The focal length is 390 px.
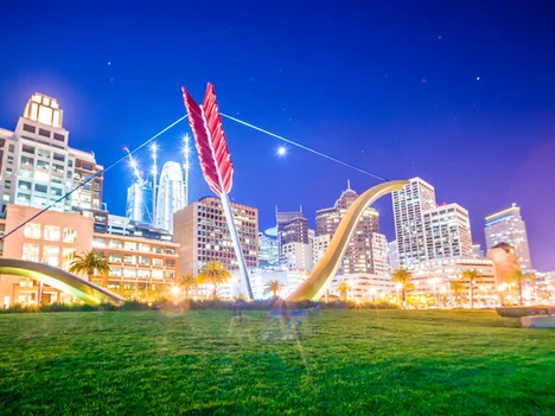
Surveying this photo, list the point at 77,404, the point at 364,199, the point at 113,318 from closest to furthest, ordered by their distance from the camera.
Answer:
the point at 77,404
the point at 113,318
the point at 364,199

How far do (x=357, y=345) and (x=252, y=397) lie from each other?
6.09m

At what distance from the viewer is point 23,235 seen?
62038 millimetres

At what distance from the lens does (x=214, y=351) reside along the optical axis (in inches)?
395

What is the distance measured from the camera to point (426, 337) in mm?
14177

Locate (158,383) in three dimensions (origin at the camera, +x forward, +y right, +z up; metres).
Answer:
(6.98, -2.13, -3.14)

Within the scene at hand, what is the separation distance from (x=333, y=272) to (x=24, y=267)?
70.1 ft

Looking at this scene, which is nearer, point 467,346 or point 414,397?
point 414,397

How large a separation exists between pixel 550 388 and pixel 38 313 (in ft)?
81.4

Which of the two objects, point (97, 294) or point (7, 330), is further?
point (97, 294)

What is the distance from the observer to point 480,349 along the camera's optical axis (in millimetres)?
11435

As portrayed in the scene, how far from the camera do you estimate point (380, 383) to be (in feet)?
23.8

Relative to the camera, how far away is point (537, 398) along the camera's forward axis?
6.63 m

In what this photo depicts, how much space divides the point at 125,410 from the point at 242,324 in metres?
11.7

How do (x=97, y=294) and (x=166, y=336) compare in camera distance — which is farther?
(x=97, y=294)

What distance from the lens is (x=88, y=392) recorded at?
6.37m

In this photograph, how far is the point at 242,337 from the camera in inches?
502

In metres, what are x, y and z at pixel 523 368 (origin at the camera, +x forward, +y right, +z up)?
(8.80, 5.46, -3.56)

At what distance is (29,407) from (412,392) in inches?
235

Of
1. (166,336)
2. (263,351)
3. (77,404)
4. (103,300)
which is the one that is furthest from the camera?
(103,300)

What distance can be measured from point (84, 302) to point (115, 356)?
2217cm

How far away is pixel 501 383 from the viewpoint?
740 cm

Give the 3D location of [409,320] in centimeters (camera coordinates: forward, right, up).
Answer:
(2289, 767, -654)
